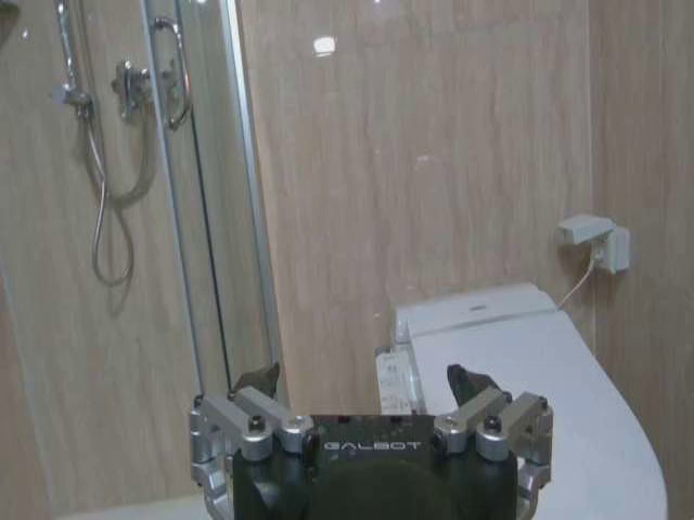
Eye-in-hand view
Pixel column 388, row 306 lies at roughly one thousand one hundred sixty-seven millimetres from the camera.
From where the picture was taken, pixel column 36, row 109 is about one thousand ninety-four millimetres away.
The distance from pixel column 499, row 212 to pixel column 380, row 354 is five hundred seventeen millimetres.
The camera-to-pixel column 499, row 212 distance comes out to one thousand one hundred thirty-two millimetres.
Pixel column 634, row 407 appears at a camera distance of one thousand forty-one millimetres.
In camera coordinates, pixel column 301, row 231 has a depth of one thousand one hundred sixty-one millimetres.
